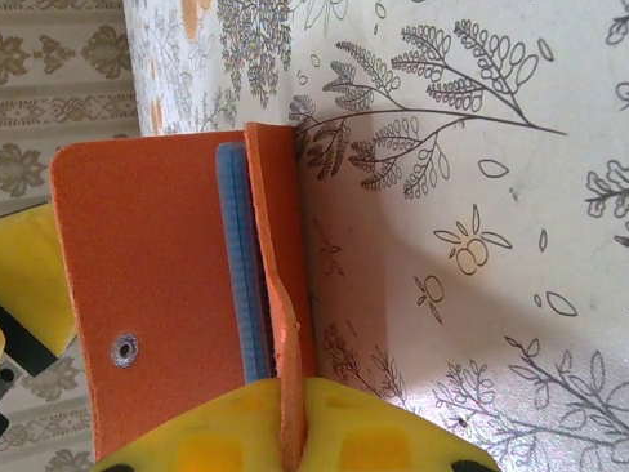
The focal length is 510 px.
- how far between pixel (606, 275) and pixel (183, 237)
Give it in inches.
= 3.4
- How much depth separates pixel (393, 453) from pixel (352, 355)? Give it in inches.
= 2.9
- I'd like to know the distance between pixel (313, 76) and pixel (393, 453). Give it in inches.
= 4.0
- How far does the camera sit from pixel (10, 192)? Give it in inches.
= 24.3
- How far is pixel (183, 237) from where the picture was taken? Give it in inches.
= 4.7
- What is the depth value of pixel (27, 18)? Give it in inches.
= 23.4
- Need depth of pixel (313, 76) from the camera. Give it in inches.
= 5.5
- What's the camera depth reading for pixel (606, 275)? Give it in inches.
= 2.7
